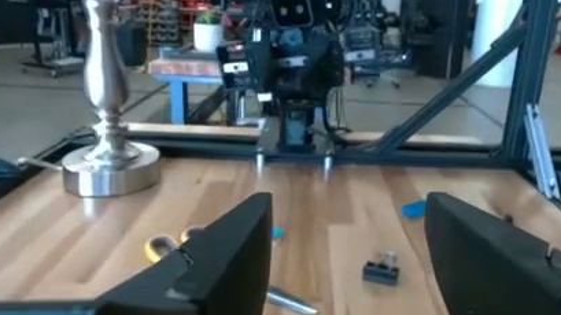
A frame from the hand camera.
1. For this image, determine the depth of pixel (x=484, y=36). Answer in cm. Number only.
435.8
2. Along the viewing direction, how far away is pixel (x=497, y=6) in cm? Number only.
426.5
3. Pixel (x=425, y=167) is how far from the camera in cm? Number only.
71.1
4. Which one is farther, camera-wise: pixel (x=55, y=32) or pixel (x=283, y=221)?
pixel (x=55, y=32)
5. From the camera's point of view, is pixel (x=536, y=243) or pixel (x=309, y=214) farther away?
pixel (x=309, y=214)
